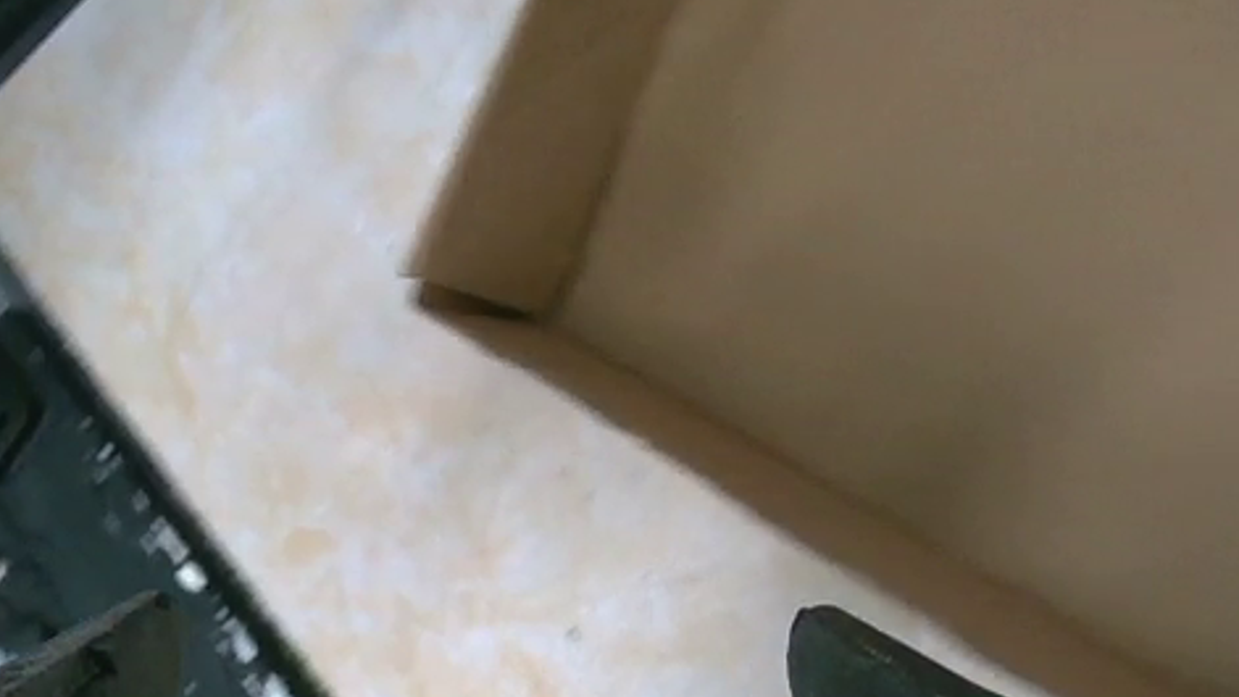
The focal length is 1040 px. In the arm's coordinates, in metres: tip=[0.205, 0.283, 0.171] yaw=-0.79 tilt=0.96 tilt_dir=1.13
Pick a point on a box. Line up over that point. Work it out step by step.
Box: at (900, 180)
Where the gripper would land: (726, 567)
Gap right in the image ≈ 0.047 m
Gap up in the image ≈ 0.104 m
Image right, in the arm's axes = (cos(yaw), sin(yaw)) = (cos(-0.79), sin(-0.79)) = (0.704, -0.710)
Image up, in the arm's axes = (-sin(yaw), cos(yaw)) = (0.710, 0.704)
Move = gap right × image right + gap up × image up = 0.047 × (0.704, -0.710) + 0.104 × (0.710, 0.704) = (0.107, 0.040) m
Goal = tip + move = (0.205, 0.283) + (0.107, 0.040) = (0.312, 0.323) m
Length of the move = √(0.107² + 0.040²) = 0.114 m
Lined up before moving (within 0.02 m)? 0.114 ≥ 0.02, so no
